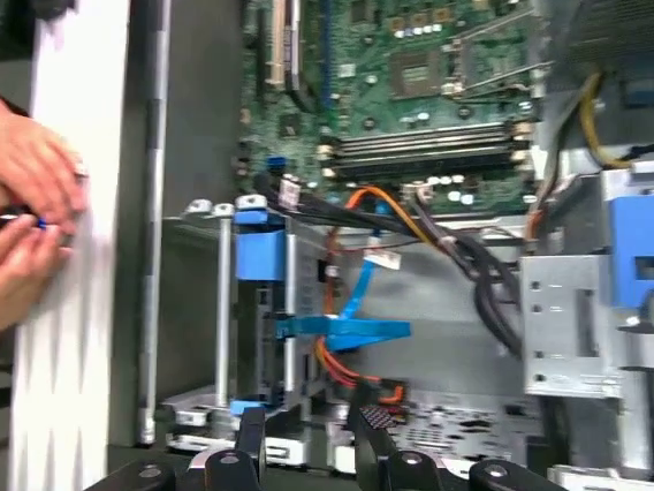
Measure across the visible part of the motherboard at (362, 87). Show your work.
True span ≈ 24.9 cm
Endpoints: (244, 83), (532, 94)
Apparent span = √((532 - 244)² + (94 - 83)²) = 288 px
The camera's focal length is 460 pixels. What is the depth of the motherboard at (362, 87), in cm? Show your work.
Depth = focal length · true span / apparent span = 460 · 24.9 / 288 = 39.8 cm
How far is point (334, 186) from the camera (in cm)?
39.4
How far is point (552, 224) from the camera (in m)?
0.28
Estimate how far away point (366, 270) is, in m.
0.33
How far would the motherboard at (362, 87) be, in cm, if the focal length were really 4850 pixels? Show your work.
Depth = focal length · true span / apparent span = 4850 · 24.9 / 288 = 419.3 cm
